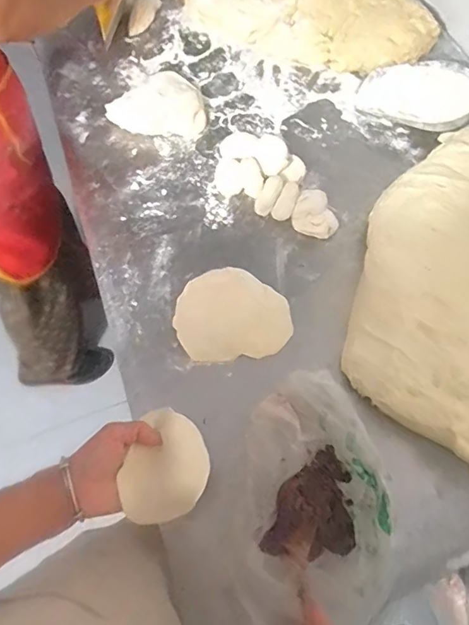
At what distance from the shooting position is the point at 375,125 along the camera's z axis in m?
0.836

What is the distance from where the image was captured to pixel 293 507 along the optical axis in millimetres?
535

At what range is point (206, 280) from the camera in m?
0.713

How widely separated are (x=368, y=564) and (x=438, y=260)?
36.4cm

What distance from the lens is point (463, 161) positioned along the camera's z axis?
0.697m

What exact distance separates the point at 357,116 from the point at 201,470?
0.671 meters

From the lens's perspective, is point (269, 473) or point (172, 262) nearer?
point (269, 473)

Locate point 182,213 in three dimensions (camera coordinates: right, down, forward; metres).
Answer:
(-0.085, -0.163, 0.778)

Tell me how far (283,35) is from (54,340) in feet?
2.867

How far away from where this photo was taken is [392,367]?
59.5 cm

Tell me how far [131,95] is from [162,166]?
15.3cm

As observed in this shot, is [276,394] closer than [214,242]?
Yes

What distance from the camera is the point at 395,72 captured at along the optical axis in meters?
0.838

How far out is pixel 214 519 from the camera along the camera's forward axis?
58.0 centimetres

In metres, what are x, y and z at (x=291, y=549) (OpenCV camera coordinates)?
(0.061, 0.252, 0.528)

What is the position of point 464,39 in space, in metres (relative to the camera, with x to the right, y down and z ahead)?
(0.452, -0.536, 0.888)

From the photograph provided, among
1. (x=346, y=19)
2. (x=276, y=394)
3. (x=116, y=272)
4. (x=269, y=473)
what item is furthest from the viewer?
(x=346, y=19)

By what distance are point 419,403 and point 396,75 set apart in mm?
604

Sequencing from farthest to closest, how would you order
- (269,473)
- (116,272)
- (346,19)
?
(346,19)
(116,272)
(269,473)

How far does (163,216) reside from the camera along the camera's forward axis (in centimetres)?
77.6

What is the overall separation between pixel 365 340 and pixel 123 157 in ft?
1.680

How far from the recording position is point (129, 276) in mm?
729
